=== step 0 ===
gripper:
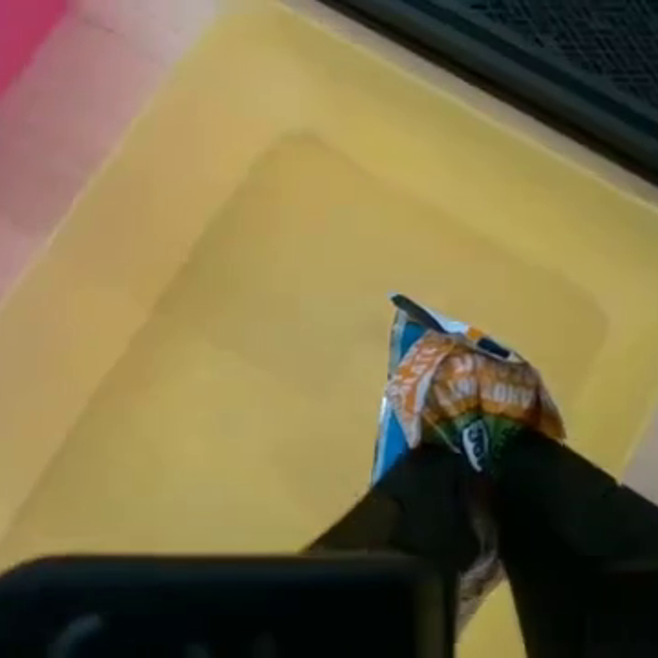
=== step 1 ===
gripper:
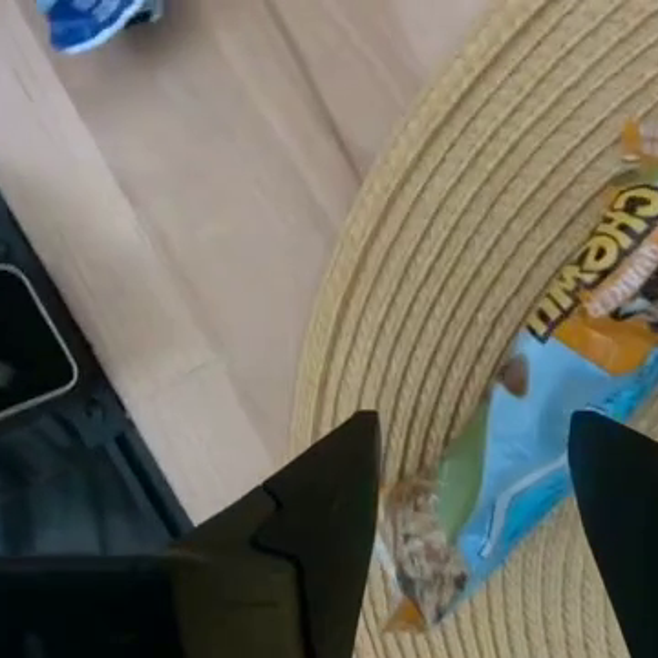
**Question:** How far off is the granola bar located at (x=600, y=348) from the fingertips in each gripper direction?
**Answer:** right by 25 mm / up by 12 mm / forward by 12 mm

